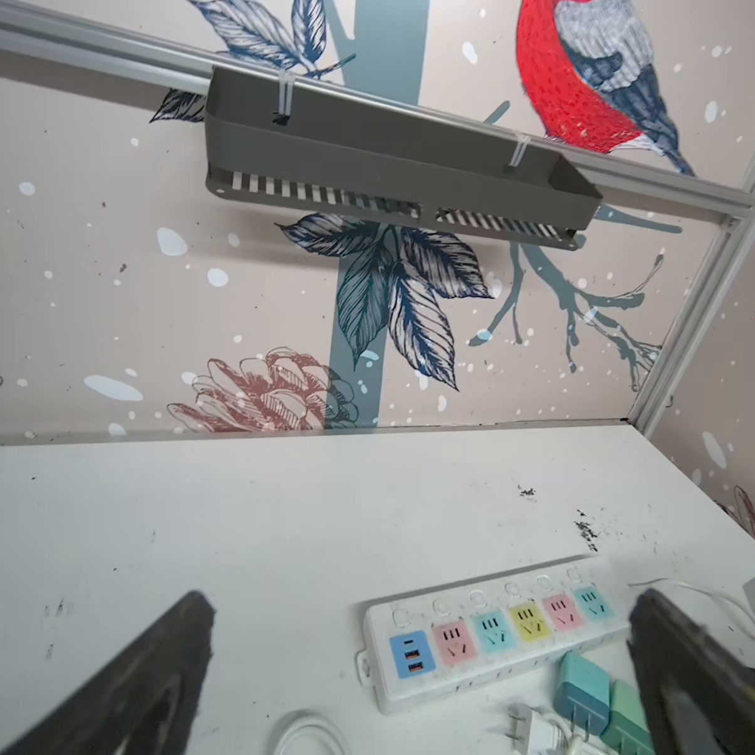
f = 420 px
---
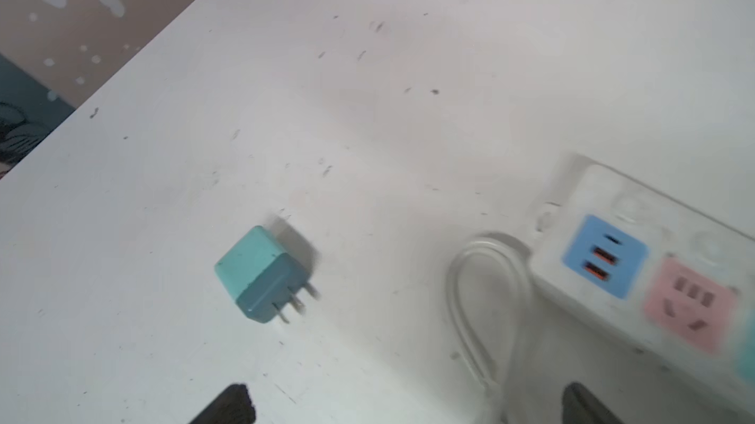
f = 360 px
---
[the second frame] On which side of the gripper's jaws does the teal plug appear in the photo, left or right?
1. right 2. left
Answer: 2.
